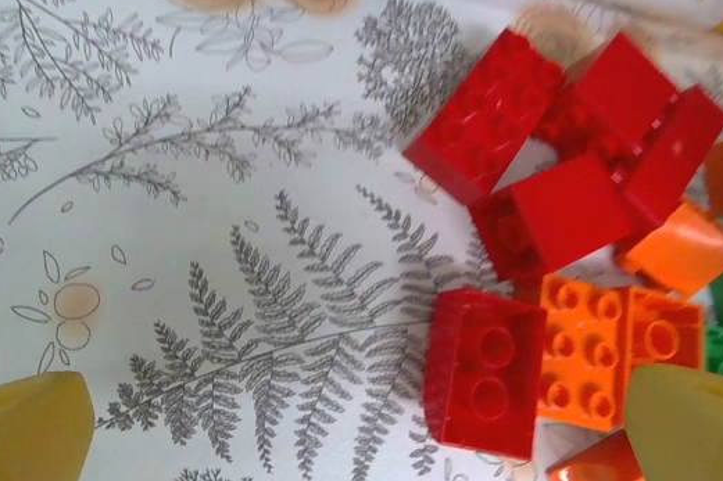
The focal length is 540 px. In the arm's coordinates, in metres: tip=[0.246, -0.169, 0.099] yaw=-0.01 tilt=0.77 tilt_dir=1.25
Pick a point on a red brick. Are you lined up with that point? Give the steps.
Red brick: pixel (483, 372)
Spot straight below the gripper: (279, 372)
Gap right in the picture ≈ 0.062 m
Gap up in the picture ≈ 0.000 m
Picture right, in the arm's axes = (cos(yaw), sin(yaw)) = (cos(-0.01), sin(-0.01)) = (1.000, -0.010)
Picture up, in the arm's axes = (-sin(yaw), cos(yaw)) = (0.010, 1.000)
Move = gap right × picture right + gap up × picture up = 0.062 × (1.000, -0.010) + 0.000 × (0.010, 1.000) = (0.062, -0.001) m
New position = tip + move = (0.246, -0.169) + (0.062, -0.001) = (0.308, -0.170) m
Length of the move = √(0.062² + (-0.001)²) = 0.062 m
Lined up (within 0.02 m)? 0.062 ≥ 0.02, so no
